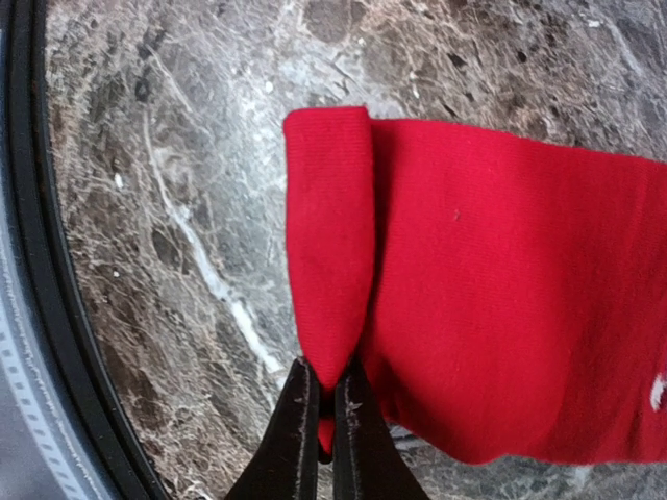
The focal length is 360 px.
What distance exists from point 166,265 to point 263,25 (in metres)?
0.080

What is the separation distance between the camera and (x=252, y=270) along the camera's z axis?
99 millimetres

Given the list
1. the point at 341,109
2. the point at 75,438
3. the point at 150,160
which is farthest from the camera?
the point at 75,438

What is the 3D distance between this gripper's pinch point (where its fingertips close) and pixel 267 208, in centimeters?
4.7

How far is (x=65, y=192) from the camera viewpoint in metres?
0.122

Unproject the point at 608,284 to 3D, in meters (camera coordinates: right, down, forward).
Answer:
(0.067, 0.008, 0.066)

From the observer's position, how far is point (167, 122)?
0.335 ft

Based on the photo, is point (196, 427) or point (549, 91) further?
point (196, 427)

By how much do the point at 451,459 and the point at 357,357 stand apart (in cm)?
4.9

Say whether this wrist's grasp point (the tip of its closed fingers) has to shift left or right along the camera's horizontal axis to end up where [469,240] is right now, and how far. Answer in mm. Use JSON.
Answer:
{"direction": "right", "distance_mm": 31}

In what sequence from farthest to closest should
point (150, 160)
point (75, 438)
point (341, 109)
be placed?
point (75, 438), point (150, 160), point (341, 109)

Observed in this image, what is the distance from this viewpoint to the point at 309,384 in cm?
6.7

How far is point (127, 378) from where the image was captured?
12.3 centimetres

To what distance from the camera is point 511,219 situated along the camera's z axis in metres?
0.071

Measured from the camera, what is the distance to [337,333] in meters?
0.075

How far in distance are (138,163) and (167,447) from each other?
0.368 ft

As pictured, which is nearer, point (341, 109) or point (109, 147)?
point (341, 109)

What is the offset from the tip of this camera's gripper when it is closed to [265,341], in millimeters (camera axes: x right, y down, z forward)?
(-18, -3, 21)

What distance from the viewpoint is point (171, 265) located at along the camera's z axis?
0.108 metres

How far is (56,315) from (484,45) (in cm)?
19.4

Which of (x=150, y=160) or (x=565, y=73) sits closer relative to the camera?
(x=565, y=73)

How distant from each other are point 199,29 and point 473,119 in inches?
3.44

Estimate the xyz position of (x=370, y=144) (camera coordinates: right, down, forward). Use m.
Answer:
(0.010, -0.022, 0.070)

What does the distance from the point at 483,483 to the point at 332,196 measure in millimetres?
98

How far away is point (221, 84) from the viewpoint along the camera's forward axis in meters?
0.095

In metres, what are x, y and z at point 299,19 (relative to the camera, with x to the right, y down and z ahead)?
(-0.007, -0.065, 0.086)

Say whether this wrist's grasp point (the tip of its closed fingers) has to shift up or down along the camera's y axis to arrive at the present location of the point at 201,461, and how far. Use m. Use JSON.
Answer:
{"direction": "down", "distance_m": 0.053}
